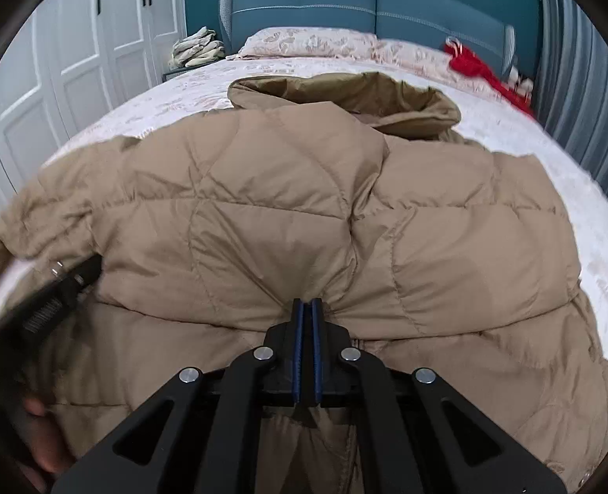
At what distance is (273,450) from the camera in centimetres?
6.9

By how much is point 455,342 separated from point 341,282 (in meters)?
0.06

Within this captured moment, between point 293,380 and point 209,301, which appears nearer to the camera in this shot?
point 293,380

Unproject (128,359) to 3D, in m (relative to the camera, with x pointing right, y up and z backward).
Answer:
(-0.086, -0.055, -0.085)

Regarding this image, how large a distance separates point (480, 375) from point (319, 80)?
0.30 m

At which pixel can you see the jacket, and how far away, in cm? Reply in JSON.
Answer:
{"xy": [288, 210], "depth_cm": 10.5}

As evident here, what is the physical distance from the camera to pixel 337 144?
11.6 cm

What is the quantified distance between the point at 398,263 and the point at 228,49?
1.72 meters

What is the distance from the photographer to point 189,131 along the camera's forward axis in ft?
0.41

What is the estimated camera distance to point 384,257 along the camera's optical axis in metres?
0.10

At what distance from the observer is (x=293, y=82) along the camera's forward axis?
0.770 feet

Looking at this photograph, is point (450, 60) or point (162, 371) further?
point (450, 60)

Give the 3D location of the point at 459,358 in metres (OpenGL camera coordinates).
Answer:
(0.071, -0.051, -0.085)

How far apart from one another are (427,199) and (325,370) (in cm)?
9.2

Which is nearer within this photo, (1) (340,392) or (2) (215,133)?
(1) (340,392)

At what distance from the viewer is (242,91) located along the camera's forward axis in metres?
0.23

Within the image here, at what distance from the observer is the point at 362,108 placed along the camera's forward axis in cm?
25.3

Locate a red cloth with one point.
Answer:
(480, 70)

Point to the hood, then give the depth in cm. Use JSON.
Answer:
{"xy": [346, 93], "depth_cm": 24.0}

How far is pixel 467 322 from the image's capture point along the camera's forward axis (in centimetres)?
9.1
